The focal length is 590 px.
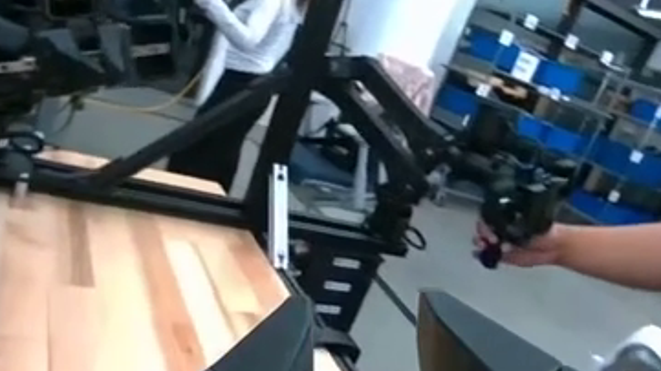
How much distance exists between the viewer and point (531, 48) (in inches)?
227.21

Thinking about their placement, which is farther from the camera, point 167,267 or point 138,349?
point 167,267

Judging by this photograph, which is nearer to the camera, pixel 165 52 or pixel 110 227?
pixel 165 52

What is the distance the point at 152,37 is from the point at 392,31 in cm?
420.9

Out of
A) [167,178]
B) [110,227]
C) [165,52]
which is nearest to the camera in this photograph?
[165,52]

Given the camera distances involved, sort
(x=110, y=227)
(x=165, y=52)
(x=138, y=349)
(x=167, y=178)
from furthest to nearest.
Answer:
(x=167, y=178) > (x=110, y=227) > (x=165, y=52) > (x=138, y=349)

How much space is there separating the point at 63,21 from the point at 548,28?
5898 millimetres

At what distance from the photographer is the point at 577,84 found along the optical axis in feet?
19.34

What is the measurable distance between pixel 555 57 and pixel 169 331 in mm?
5935

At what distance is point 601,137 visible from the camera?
595.2 centimetres

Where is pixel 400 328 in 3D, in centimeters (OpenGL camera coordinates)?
(34.9, -72.4, -296.8)

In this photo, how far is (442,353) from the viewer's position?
8.8cm

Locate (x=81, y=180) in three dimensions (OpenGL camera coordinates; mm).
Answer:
(-324, 7, -762)

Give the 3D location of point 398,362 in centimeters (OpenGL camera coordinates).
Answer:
(30.2, -79.9, -262.7)

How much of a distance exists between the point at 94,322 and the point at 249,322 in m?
0.17

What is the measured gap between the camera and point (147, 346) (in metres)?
0.52

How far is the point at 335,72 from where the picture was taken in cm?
90.7

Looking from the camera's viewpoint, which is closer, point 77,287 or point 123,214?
point 77,287

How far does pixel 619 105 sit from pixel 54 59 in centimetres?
628.4

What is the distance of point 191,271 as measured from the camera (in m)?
0.69

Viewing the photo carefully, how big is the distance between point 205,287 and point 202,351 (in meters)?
0.13

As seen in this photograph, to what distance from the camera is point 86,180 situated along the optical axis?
0.77 metres

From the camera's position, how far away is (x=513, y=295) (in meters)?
4.06
